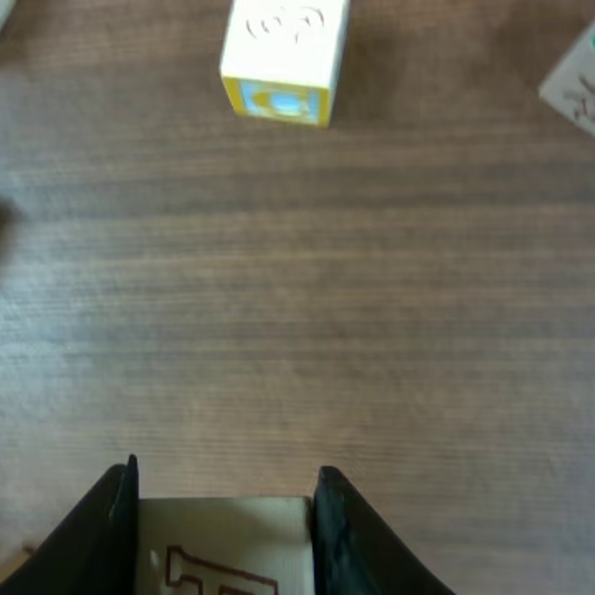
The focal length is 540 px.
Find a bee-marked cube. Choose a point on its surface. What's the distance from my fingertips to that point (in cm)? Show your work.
Where the fingertips would meet: pixel (226, 492), depth: about 9.5 cm
Bee-marked cube: pixel (283, 52), depth: about 14.1 cm
Ahead = object depth - fingertip depth = 14.1 - 9.5 = 4.6 cm
Right of the fingertips: about 1.5 cm
Down from the fingertips: about -9.9 cm
Straight-line distance = sqrt(ahead^2 + right^2 + down^2) = sqrt(4.6^2 + 1.5^2 + (-9.9)^2) = 11.0 cm
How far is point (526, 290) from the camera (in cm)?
15.7
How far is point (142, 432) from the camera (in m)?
0.172
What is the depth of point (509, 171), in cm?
15.9
